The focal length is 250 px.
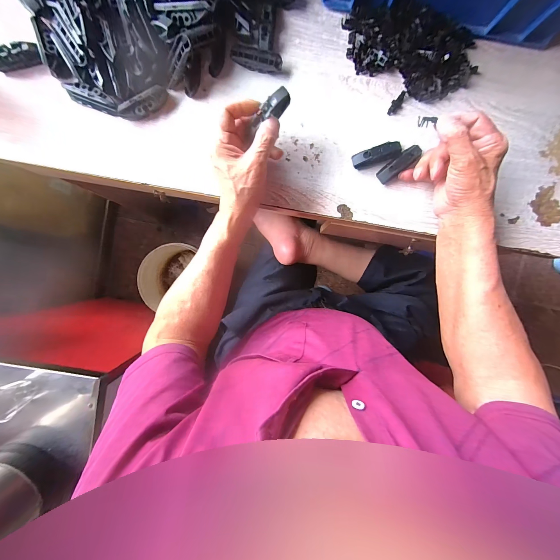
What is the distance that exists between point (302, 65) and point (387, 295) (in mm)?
436

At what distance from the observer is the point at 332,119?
1.203 ft

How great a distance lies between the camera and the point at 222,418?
0.223 metres

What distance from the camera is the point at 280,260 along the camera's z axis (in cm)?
54.9

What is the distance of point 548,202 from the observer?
0.371 meters

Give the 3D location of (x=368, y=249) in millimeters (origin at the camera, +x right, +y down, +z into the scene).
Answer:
(204, -70, 576)

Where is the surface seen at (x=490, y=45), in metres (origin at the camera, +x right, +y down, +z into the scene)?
(0.309, -0.343, 0.367)

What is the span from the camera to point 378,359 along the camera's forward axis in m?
0.317

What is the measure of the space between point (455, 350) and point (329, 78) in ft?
1.364

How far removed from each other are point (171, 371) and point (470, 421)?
0.321 meters

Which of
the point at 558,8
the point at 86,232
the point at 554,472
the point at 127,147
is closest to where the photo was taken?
the point at 554,472

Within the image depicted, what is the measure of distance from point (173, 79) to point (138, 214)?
0.795 meters

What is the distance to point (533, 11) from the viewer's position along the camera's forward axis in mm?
329

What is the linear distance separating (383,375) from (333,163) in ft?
0.976

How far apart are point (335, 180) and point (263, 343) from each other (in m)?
0.267

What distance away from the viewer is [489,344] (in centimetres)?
29.2

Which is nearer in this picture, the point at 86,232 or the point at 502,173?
the point at 502,173

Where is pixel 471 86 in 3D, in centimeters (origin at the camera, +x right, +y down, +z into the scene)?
(27.7, -28.1, 36.3)

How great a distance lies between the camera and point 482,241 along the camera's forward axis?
11.73 inches

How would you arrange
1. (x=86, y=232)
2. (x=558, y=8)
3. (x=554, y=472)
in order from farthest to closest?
(x=86, y=232), (x=558, y=8), (x=554, y=472)

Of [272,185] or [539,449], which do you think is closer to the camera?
[539,449]

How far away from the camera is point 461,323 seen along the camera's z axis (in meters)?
0.315

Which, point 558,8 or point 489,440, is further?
point 558,8
